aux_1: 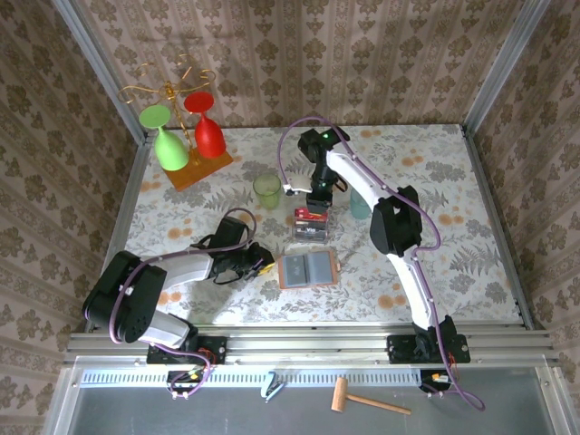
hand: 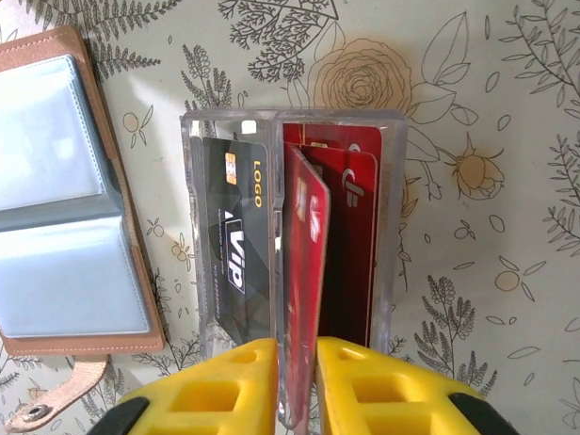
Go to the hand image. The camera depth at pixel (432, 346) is 16.7 cm.
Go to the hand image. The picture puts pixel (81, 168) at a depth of 16.7 cm.
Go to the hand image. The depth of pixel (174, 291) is 18.8 cm.
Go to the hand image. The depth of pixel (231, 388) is 7.1 cm.
